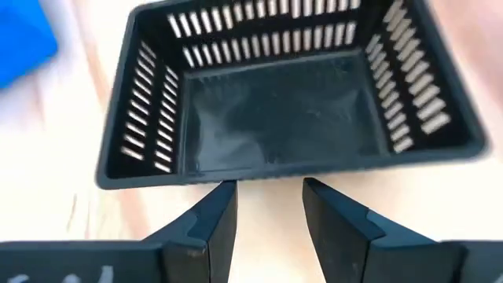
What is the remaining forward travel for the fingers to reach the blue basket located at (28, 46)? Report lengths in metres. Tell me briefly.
0.12 metres ahead.
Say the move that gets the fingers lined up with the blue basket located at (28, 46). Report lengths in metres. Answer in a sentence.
Move 0.18 metres left and 0.06 metres up.
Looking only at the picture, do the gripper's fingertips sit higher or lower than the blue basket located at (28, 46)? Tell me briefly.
In the picture, the gripper's fingertips appear lower than the blue basket located at (28, 46).
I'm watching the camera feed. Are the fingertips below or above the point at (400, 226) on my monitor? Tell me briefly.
In the image, the fingertips are above the point at (400, 226).
